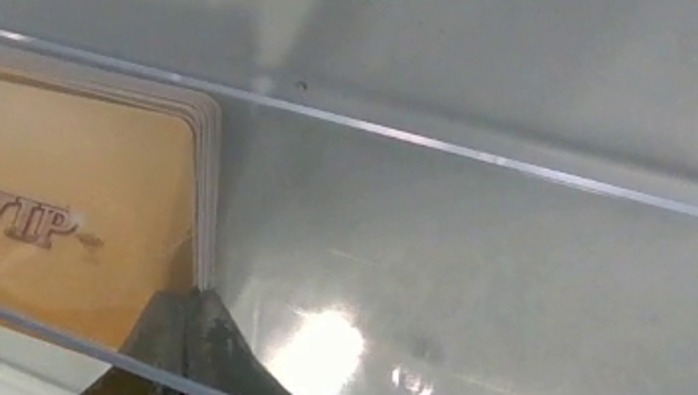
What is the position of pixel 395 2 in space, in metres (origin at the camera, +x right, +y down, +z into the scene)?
(0.006, -0.027, 0.124)

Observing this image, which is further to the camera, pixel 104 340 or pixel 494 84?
pixel 104 340

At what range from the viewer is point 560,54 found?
0.396 feet

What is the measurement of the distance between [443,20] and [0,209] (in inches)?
3.36

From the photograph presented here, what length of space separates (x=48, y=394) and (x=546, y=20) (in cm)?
14.3

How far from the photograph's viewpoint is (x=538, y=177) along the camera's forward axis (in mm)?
130

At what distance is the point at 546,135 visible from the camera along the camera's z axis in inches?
4.99

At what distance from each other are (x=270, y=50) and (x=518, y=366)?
6.6cm

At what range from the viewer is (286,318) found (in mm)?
158

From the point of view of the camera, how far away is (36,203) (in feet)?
0.480

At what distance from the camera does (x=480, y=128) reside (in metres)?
0.129

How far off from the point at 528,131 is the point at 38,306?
0.094 metres

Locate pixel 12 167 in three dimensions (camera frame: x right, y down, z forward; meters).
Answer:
(-0.060, -0.005, 0.145)

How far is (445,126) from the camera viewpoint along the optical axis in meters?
0.131

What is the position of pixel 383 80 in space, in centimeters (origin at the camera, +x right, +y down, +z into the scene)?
(0.4, -1.7, 13.0)

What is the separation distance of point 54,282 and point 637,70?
103 mm

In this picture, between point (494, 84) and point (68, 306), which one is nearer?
point (494, 84)

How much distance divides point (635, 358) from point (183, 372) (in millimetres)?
73

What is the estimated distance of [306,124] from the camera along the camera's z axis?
13.7 centimetres

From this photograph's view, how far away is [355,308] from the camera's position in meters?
0.152
